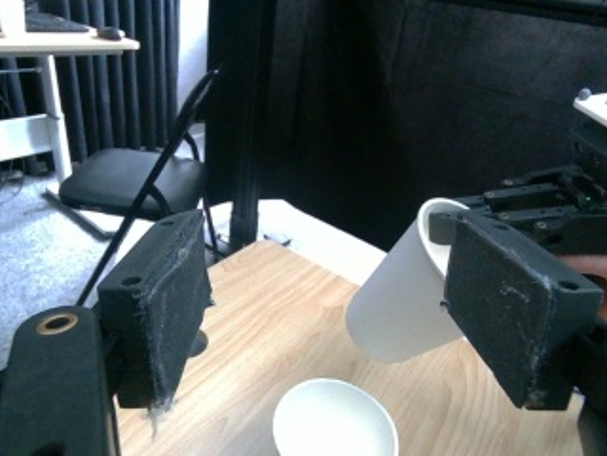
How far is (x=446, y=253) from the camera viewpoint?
11.63 inches

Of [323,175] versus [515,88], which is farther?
[323,175]

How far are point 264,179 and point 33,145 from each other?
3.162 feet

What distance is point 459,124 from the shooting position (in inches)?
47.38

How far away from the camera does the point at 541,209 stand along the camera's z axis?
0.897 feet

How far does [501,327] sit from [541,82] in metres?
1.20

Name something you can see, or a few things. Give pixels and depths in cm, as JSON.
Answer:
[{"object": "single white cup", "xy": [334, 422], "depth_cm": 31.9}]

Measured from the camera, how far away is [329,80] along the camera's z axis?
4.634 ft

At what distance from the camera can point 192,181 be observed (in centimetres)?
122.0

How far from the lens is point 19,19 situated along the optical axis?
1.16 metres

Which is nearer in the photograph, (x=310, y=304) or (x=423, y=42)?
(x=310, y=304)

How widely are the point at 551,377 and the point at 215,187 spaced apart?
1.58 metres

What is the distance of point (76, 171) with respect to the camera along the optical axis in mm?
1144

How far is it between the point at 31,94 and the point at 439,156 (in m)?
1.75

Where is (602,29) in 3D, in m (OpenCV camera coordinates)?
(0.694, -0.461, 0.975)

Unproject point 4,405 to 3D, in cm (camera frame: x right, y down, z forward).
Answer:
(-3.8, 2.2, 5.0)

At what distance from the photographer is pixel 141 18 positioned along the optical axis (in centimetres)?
203.1

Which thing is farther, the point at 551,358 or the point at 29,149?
the point at 29,149
